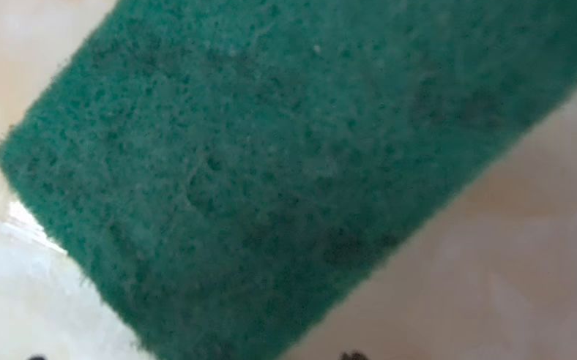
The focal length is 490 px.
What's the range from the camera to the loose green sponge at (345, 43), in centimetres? ~9.6 cm
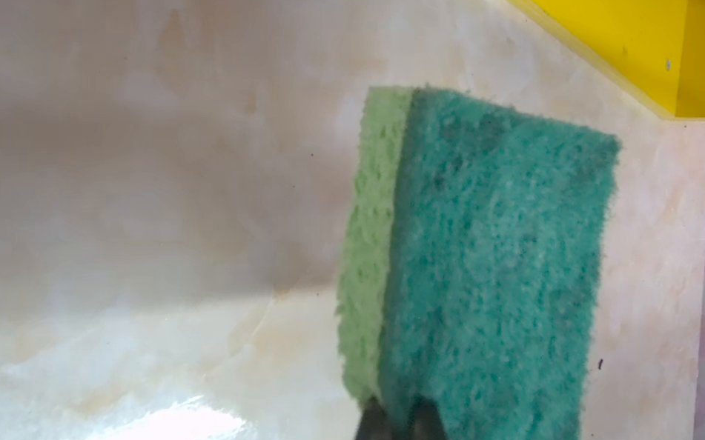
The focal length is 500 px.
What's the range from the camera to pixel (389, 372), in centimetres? ~9.0 cm
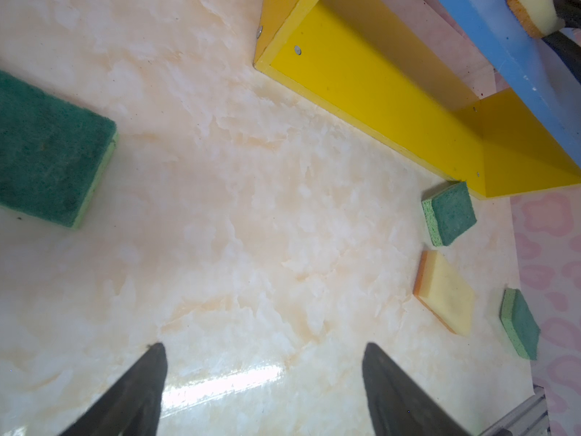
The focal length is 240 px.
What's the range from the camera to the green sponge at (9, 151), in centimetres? ~11.8 cm
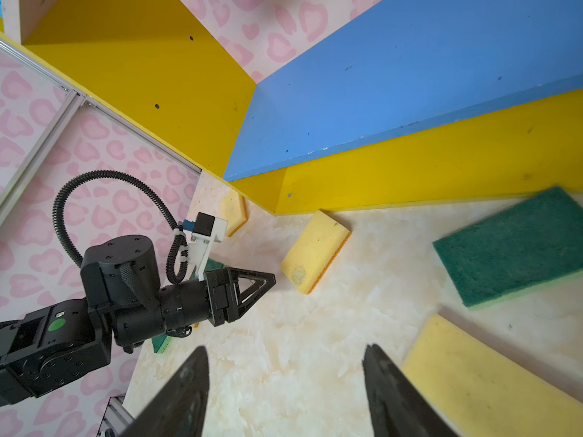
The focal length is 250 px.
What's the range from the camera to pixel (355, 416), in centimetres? ~27.8 cm
